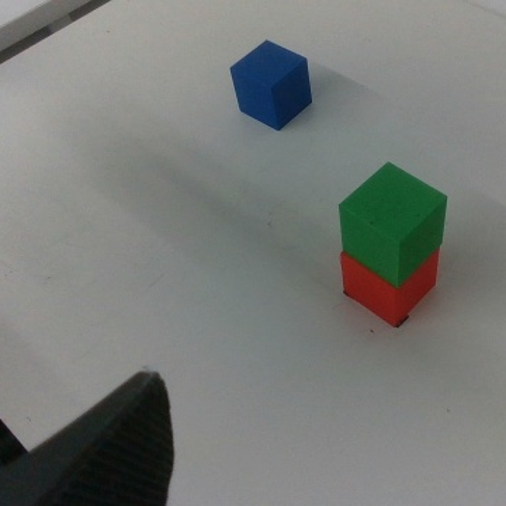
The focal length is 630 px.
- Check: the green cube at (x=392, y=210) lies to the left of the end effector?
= no
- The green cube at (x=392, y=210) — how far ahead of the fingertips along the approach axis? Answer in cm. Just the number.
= 28.2
